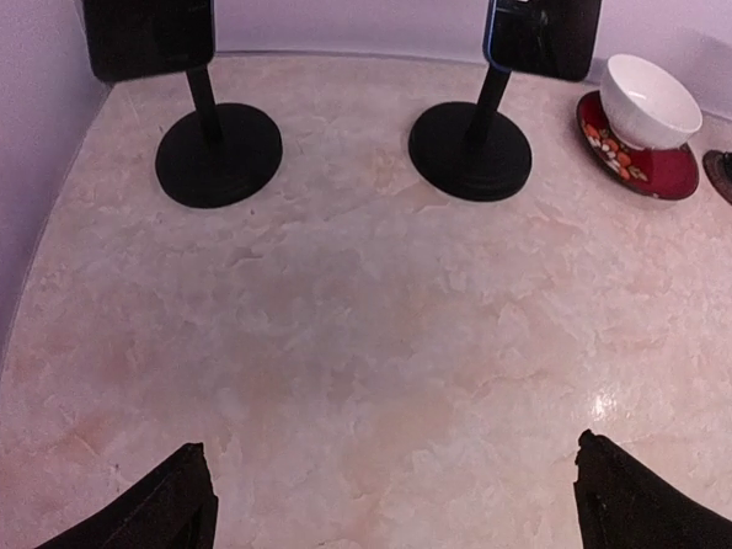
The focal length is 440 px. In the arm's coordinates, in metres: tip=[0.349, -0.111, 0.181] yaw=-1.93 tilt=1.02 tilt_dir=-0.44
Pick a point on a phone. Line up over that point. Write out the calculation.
Phone: pixel (148, 6)
Where the gripper would land: (356, 487)
Gap right in the picture ≈ -0.123 m
Gap up in the picture ≈ 0.191 m
Picture right, in the arm's axes = (cos(yaw), sin(yaw)) = (cos(-1.93), sin(-1.93)) = (-0.352, -0.936)
Picture up, in the arm's axes = (-sin(yaw), cos(yaw)) = (0.936, -0.352)
Move = gap right × picture right + gap up × picture up = -0.123 × (-0.352, -0.936) + 0.191 × (0.936, -0.352) = (0.222, 0.048) m
Target = tip + move = (0.349, -0.111) + (0.222, 0.048) = (0.571, -0.063) m
Distance to move = √(0.222² + 0.048²) = 0.227 m
Lined up before the move (within 0.02 m)? 0.227 ≥ 0.02, so no
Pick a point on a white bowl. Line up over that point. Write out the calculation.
White bowl: pixel (664, 124)
Where the gripper would land: (356, 487)
Gap right in the picture ≈ 0.270 m
Gap up in the picture ≈ 0.269 m
Picture right, in the arm's axes = (cos(yaw), sin(yaw)) = (cos(-1.93), sin(-1.93)) = (-0.352, -0.936)
Picture up, in the arm's axes = (-sin(yaw), cos(yaw)) = (0.936, -0.352)
Move = gap right × picture right + gap up × picture up = 0.270 × (-0.352, -0.936) + 0.269 × (0.936, -0.352) = (0.157, -0.347) m
Target = tip + move = (0.349, -0.111) + (0.157, -0.347) = (0.506, -0.458) m
Distance to move = √(0.157² + (-0.347)²) = 0.381 m
Lined up before the move (within 0.02 m)? 0.381 ≥ 0.02, so no
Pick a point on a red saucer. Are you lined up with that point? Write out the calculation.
Red saucer: pixel (660, 174)
Where the gripper would land: (356, 487)
Gap right in the picture ≈ 0.309 m
Gap up in the picture ≈ 0.270 m
Picture right, in the arm's axes = (cos(yaw), sin(yaw)) = (cos(-1.93), sin(-1.93)) = (-0.352, -0.936)
Picture up, in the arm's axes = (-sin(yaw), cos(yaw)) = (0.936, -0.352)
Move = gap right × picture right + gap up × picture up = 0.309 × (-0.352, -0.936) + 0.270 × (0.936, -0.352) = (0.144, -0.384) m
Target = tip + move = (0.349, -0.111) + (0.144, -0.384) = (0.493, -0.495) m
Distance to move = √(0.144² + (-0.384)²) = 0.410 m
Lined up (within 0.02 m)? 0.410 ≥ 0.02, so no
